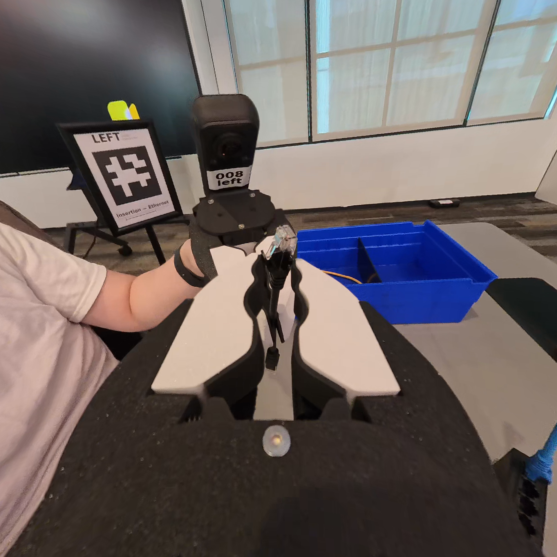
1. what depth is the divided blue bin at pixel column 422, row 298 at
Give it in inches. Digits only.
14.2
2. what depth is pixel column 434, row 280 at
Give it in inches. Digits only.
13.2
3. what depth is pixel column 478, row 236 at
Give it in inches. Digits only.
24.4
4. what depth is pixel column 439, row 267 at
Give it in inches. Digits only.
17.9
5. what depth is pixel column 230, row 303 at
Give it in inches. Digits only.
3.6
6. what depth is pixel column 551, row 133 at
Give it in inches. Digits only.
91.1
